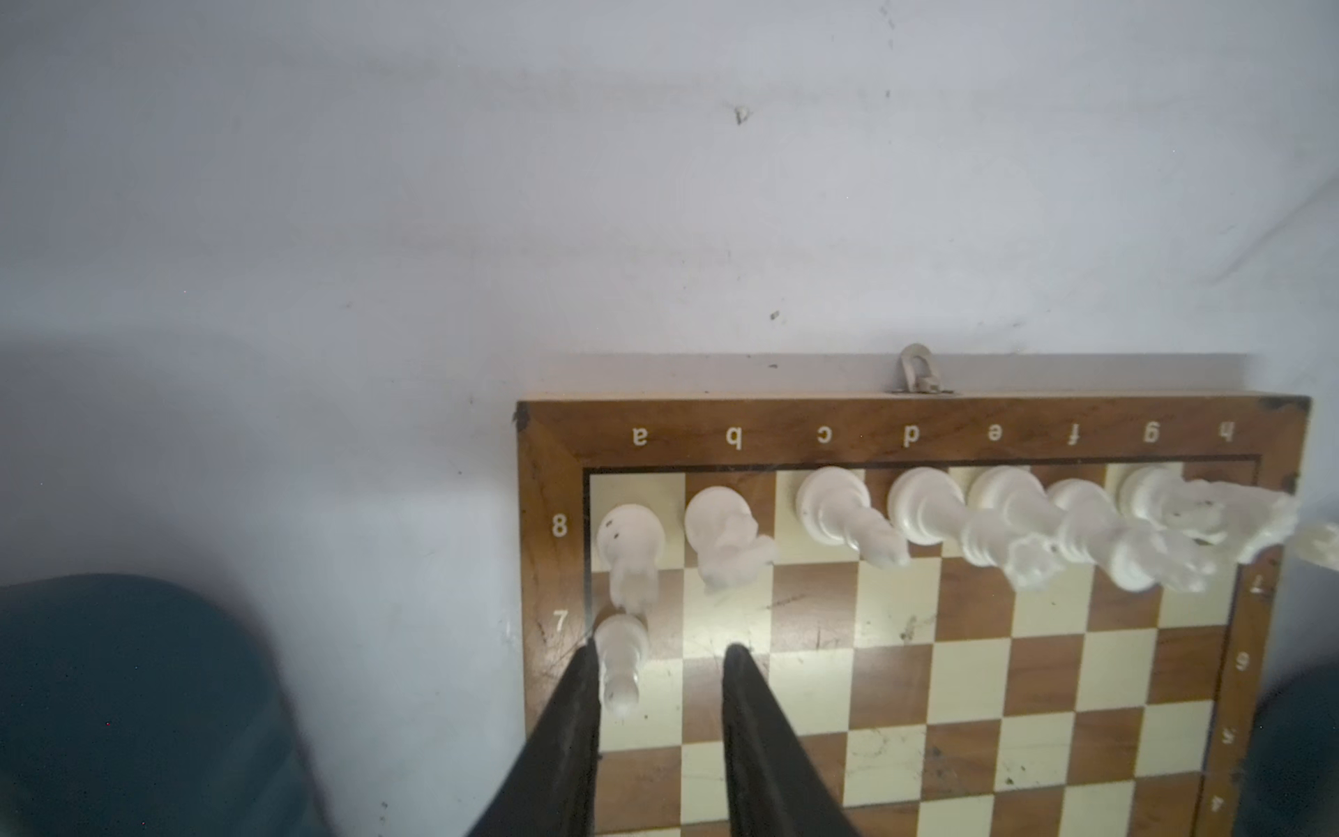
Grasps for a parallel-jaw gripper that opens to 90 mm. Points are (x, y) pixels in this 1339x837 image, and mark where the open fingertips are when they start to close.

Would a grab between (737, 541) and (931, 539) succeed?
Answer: No

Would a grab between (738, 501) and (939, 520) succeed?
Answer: No

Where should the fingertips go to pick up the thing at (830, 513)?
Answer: [[800, 556], [871, 458]]

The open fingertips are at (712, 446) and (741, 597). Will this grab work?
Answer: Yes

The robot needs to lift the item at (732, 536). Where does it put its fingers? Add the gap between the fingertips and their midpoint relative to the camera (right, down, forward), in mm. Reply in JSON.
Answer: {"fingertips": [[715, 415], [723, 629]], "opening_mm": 54, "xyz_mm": [14, 29, 122]}

